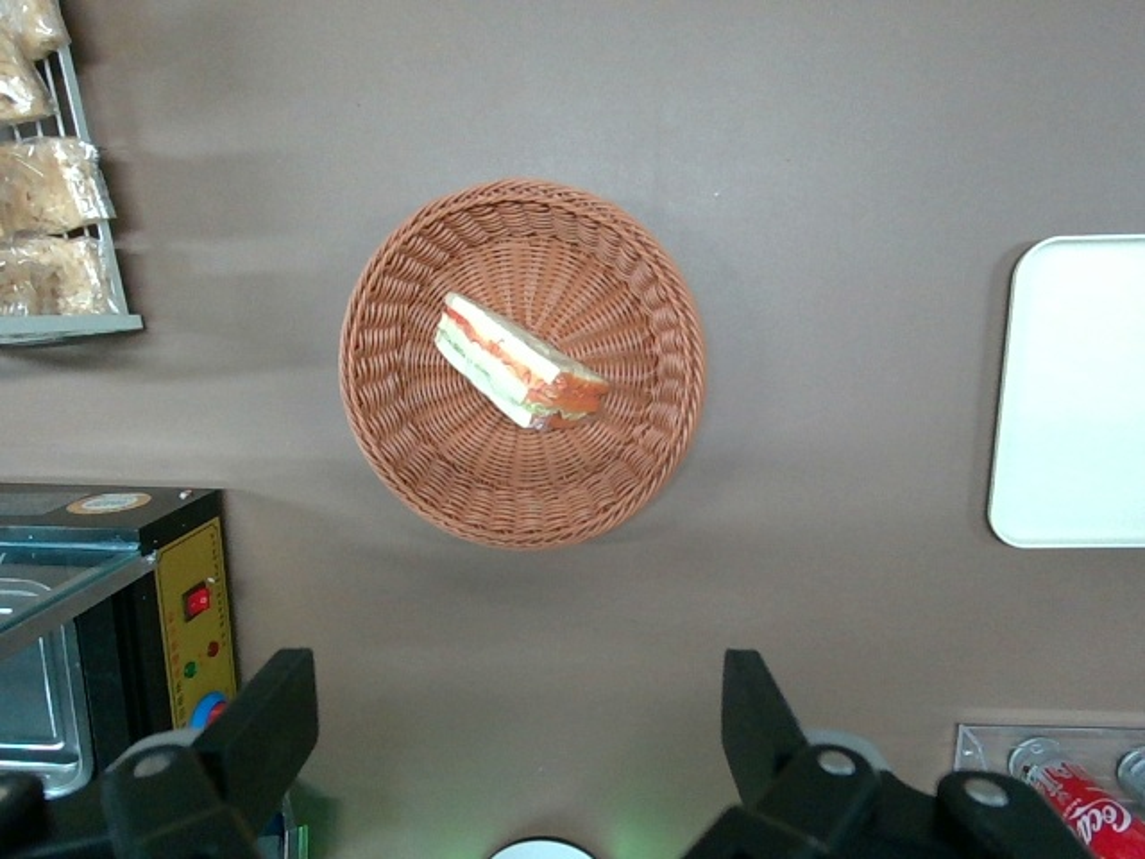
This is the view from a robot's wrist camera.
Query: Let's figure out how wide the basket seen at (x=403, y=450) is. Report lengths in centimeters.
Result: About 29.1 centimeters across.
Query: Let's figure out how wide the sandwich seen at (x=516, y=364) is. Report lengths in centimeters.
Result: About 5.8 centimeters across.
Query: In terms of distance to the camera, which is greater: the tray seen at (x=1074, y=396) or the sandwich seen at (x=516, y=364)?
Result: The tray is the more distant one.
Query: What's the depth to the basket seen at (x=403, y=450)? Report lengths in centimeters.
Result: Its depth is about 59.5 centimeters.
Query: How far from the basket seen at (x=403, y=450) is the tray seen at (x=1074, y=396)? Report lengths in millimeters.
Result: Estimated: 573 millimeters.
